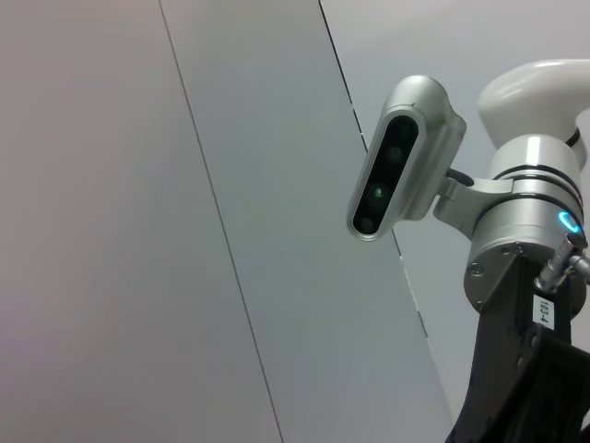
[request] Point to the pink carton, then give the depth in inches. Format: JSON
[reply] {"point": null, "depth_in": null}
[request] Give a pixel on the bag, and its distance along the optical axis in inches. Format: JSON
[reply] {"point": null, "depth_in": null}
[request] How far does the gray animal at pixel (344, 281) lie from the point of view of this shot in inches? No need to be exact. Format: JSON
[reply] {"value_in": null}
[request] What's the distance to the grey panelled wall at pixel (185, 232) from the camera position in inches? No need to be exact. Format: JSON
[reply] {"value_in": 23}
